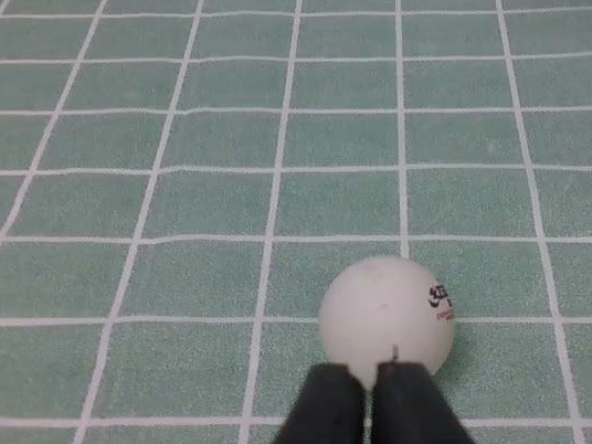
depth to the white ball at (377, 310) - 0.271m
